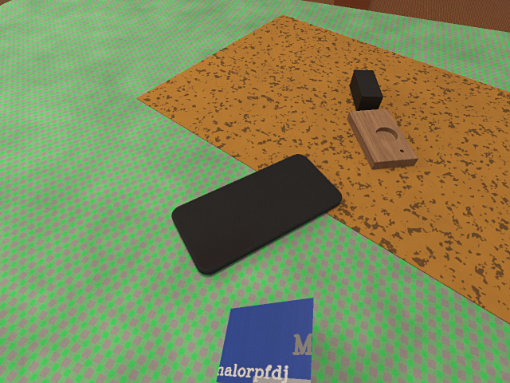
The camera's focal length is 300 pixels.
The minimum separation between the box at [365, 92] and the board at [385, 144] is 0.006 m.
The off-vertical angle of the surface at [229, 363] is 46 degrees.
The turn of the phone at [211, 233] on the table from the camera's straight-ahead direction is 58 degrees.
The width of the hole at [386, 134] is 0.024 m.
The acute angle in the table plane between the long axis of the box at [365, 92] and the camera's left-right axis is 88 degrees.
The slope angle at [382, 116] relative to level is 0 degrees.
